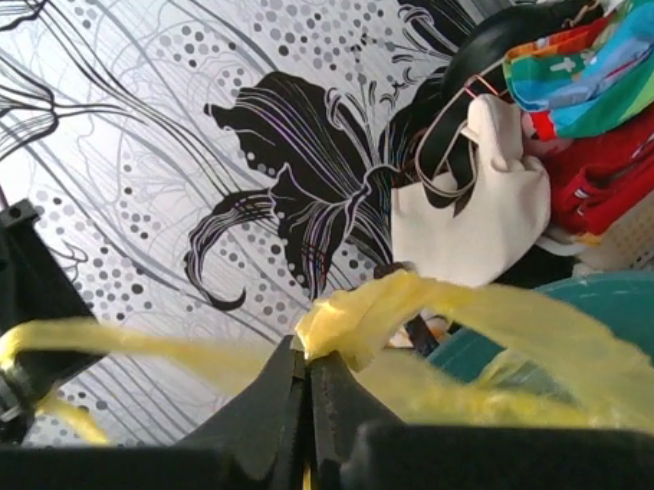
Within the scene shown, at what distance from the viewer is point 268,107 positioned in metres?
0.807

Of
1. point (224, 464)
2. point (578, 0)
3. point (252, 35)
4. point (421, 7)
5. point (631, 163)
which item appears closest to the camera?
point (224, 464)

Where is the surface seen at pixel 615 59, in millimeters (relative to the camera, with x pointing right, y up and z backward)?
(322, 207, -643)

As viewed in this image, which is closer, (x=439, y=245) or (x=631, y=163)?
(x=631, y=163)

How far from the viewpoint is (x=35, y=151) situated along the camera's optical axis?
708 mm

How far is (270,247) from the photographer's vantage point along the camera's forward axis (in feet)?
2.775

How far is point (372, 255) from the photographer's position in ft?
2.979

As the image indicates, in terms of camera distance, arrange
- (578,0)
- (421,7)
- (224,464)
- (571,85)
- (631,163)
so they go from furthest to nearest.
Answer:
(421,7) > (578,0) > (571,85) > (631,163) > (224,464)

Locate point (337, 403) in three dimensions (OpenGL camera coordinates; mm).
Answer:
(2, -27, -93)

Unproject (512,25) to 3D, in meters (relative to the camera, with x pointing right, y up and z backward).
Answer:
(0.230, 0.273, -0.715)

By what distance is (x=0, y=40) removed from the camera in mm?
674

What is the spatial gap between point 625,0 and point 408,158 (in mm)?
346

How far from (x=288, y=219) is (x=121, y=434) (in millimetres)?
410

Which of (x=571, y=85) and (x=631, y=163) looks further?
(x=571, y=85)

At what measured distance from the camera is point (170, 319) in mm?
810

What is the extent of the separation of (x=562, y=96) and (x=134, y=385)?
685mm

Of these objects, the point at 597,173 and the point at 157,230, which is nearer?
the point at 597,173

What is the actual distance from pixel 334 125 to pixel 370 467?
835 mm

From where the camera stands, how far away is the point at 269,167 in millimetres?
823

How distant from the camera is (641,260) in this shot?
0.638m

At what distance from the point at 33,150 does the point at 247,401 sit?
728mm

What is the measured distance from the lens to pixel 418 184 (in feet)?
2.749

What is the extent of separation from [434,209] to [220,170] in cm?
31.0
